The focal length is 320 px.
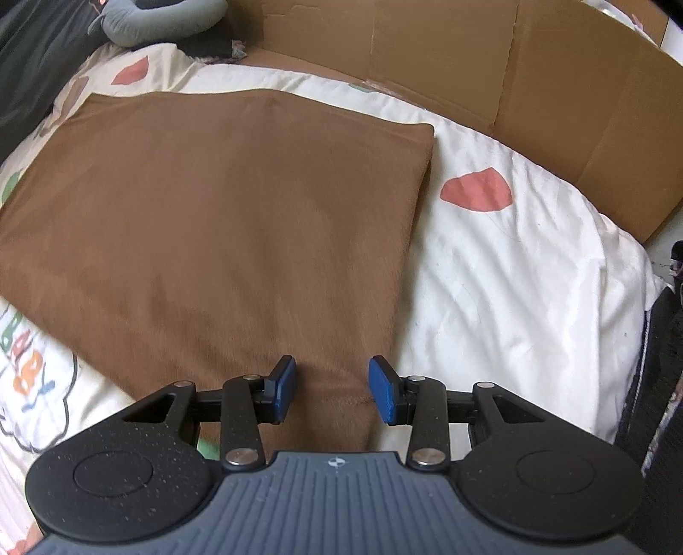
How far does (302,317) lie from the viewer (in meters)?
0.186

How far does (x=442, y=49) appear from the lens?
0.948ft

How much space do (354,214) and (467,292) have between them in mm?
97

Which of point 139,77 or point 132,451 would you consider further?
point 139,77

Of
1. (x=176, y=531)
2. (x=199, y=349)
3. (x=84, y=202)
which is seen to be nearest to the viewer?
(x=176, y=531)

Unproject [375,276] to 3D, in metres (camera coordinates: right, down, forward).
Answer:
(0.022, -0.009, 0.199)

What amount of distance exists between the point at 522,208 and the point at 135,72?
594 millimetres

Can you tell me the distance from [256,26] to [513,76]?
1.758 feet

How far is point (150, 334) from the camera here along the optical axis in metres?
0.178

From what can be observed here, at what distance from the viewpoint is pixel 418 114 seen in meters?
0.326

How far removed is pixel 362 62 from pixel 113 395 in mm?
506

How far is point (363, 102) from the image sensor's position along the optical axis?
335mm

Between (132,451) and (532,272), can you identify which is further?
(532,272)

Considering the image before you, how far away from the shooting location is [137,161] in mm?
274

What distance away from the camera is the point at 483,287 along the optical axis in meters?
0.211

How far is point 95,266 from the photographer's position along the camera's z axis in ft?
0.672

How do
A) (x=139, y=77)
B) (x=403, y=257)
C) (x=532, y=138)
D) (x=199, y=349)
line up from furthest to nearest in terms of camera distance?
1. (x=139, y=77)
2. (x=532, y=138)
3. (x=403, y=257)
4. (x=199, y=349)

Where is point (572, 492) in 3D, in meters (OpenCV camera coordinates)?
(0.043, 0.037, 0.038)

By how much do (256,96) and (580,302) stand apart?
1.263 ft

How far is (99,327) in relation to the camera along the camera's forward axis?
0.179 metres

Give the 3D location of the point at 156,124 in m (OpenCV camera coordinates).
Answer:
(-0.226, -0.205, 0.306)

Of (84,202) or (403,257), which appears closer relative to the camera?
(403,257)

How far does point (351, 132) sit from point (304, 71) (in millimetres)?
278
